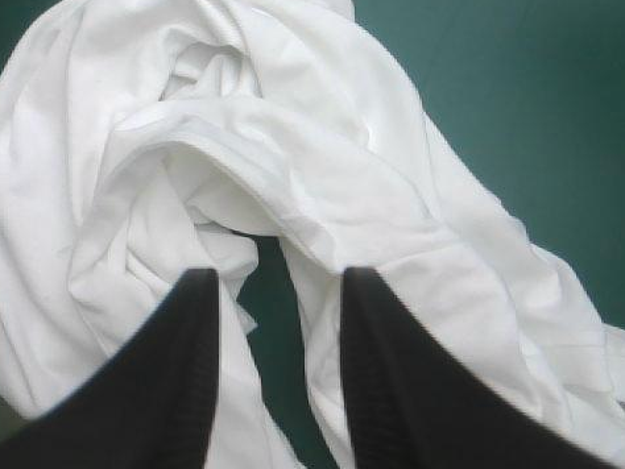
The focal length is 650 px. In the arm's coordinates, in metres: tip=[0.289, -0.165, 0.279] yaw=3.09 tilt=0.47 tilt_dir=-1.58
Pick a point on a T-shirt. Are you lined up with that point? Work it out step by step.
T-shirt: pixel (259, 123)
Going straight down, the gripper lands at: (291, 253)
Gap right in the image ≈ -0.013 m
Gap up in the image ≈ 0.057 m
Image right, in the arm's axes = (cos(yaw), sin(yaw)) = (cos(3.09), sin(3.09)) = (-0.999, 0.052)
Image up, in the arm's axes = (-sin(yaw), cos(yaw)) = (-0.052, -0.999)
Move = gap right * image right + gap up * image up = -0.013 * (-0.999, 0.052) + 0.057 * (-0.052, -0.999) = (0.010, -0.058) m
Target = tip + move = (0.289, -0.165) + (0.010, -0.058) = (0.299, -0.223) m
Length of the move = sqrt(0.010^2 + (-0.058)^2) = 0.059 m
Lined up (within 0.02 m)? 0.059 >= 0.02, so no
